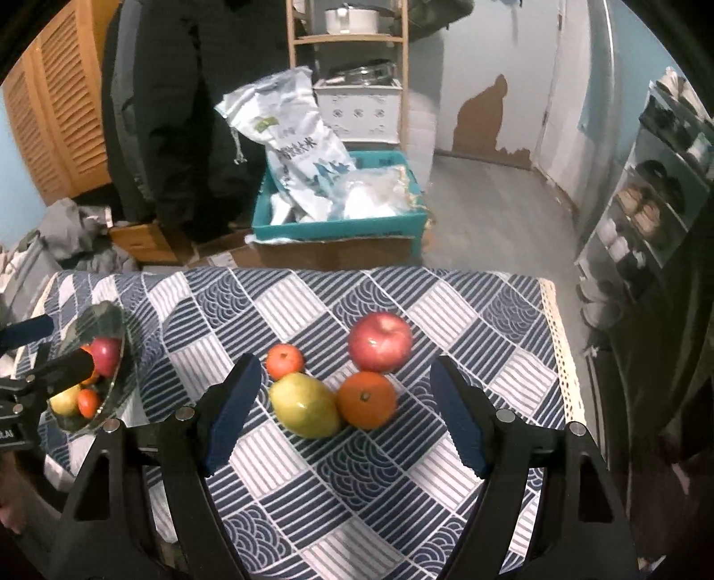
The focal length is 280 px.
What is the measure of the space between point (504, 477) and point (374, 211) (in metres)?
0.534

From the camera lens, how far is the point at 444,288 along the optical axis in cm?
36.5

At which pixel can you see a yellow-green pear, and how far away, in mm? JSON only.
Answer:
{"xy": [305, 406], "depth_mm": 251}

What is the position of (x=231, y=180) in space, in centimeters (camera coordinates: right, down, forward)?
(-28.7, -27.2, 61.6)

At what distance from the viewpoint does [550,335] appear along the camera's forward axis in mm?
301

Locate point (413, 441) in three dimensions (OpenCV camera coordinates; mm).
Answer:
(77, 171, 269)

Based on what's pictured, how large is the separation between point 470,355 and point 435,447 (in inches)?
5.03

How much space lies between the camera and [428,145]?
0.978 metres

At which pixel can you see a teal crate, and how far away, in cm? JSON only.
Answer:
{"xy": [338, 222], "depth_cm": 50.9}

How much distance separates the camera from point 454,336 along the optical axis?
1.121 feet

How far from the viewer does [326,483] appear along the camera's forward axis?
0.242 metres

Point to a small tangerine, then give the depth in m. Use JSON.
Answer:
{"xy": [285, 359], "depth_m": 0.298}

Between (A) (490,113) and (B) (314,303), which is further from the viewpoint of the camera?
(A) (490,113)

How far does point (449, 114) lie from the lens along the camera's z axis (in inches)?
48.67

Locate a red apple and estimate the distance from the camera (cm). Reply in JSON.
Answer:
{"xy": [379, 341], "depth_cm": 28.2}

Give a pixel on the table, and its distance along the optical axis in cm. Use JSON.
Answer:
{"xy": [401, 491], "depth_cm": 23.1}

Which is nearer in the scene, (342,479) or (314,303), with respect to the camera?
(342,479)

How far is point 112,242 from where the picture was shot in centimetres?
82.4

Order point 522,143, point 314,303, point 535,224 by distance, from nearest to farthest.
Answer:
point 314,303
point 535,224
point 522,143

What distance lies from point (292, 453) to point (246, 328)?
17.9 centimetres

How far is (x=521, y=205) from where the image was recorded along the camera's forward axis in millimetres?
1142

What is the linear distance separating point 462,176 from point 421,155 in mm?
412
